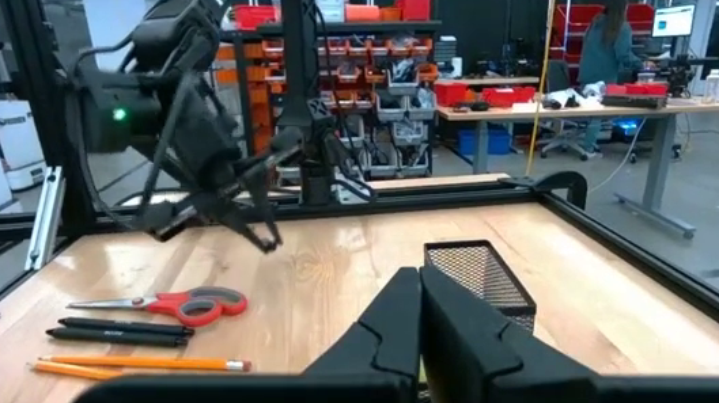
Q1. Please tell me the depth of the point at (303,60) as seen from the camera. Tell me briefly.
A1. The point at (303,60) is at a depth of 0.62 m.

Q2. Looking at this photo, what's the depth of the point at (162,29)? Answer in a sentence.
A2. In this image, the depth of the point at (162,29) is roughly 0.44 m.

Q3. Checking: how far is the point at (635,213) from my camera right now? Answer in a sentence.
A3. From the viewpoint of this photo, the point at (635,213) is 2.84 m away.

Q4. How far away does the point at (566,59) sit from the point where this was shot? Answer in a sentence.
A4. Looking through the camera, the point at (566,59) is about 3.84 m away.

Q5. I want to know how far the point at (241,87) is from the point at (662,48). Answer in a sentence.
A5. The vector from the point at (241,87) to the point at (662,48) has a length of 3.37 m.

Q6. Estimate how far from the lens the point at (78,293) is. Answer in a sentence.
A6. The z-distance from the camera to the point at (78,293) is 0.50 m.

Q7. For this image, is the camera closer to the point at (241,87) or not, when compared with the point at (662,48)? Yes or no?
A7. yes

